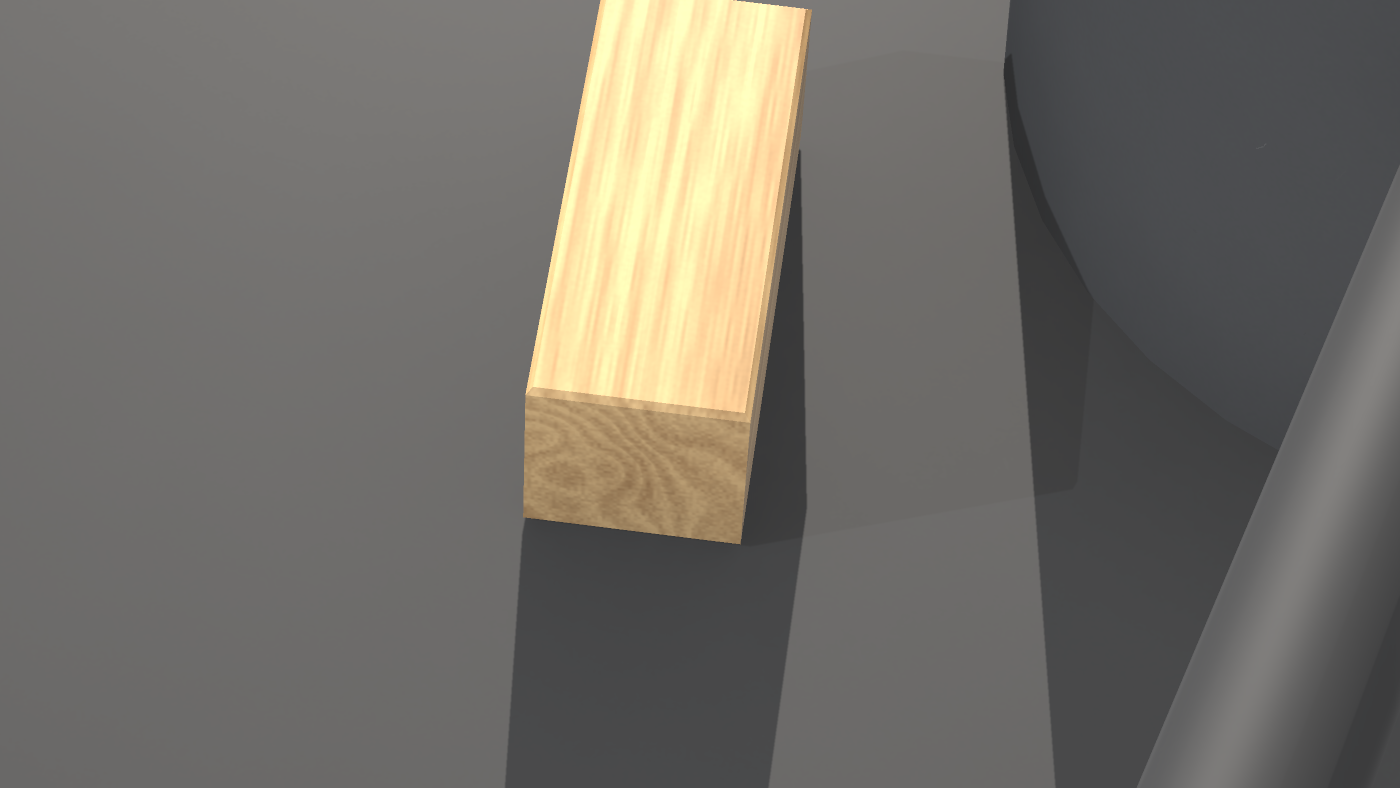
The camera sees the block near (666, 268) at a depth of 600 mm.
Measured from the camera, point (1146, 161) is 605 mm away.
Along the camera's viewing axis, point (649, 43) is 625 mm out.
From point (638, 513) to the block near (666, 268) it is 33 mm.
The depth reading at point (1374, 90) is 559 mm.
